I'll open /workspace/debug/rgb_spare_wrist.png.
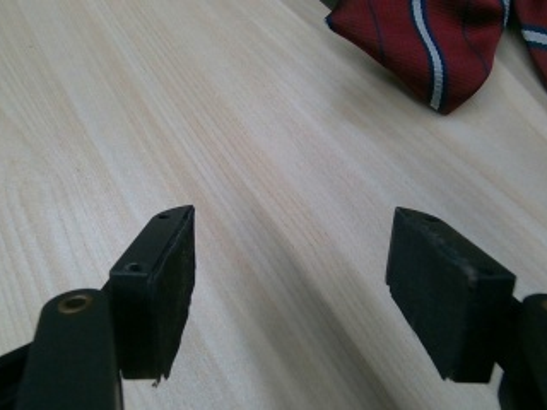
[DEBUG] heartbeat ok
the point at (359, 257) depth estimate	13.5cm
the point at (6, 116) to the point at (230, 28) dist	11.5cm
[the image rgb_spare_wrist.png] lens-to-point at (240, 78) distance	16.5cm
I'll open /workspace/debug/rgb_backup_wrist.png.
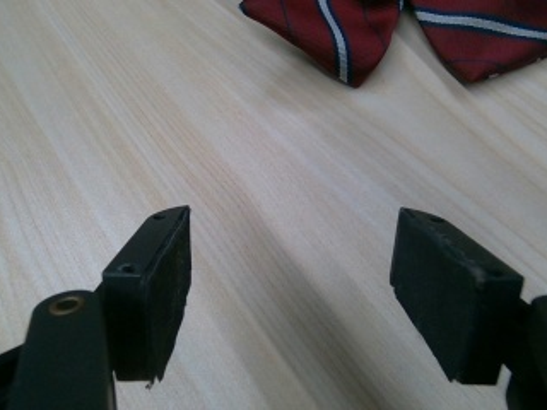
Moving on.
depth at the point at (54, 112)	17.6cm
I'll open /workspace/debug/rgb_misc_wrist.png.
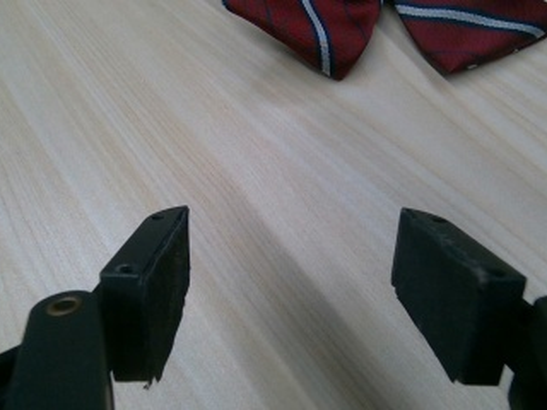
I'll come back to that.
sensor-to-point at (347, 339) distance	13.0cm
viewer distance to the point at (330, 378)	12.6cm
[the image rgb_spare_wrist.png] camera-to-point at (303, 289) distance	13.3cm
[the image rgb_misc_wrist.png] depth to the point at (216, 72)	17.7cm
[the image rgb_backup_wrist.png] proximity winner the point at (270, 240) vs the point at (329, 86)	The point at (270, 240)
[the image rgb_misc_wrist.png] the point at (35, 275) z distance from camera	14.6cm
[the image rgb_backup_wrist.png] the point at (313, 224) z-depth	14.5cm
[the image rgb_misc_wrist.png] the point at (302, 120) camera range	16.4cm
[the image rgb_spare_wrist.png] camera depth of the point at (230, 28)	17.5cm
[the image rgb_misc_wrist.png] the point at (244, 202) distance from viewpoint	15.2cm
